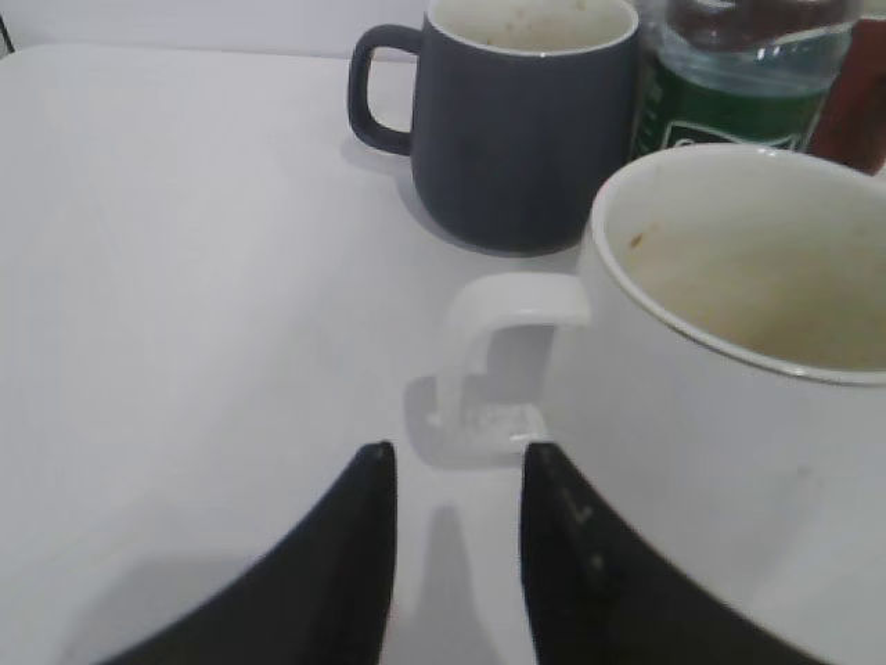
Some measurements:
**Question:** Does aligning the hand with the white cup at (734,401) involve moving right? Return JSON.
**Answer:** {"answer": true}

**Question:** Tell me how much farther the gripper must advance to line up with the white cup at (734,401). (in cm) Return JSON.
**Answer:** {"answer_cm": 1.2}

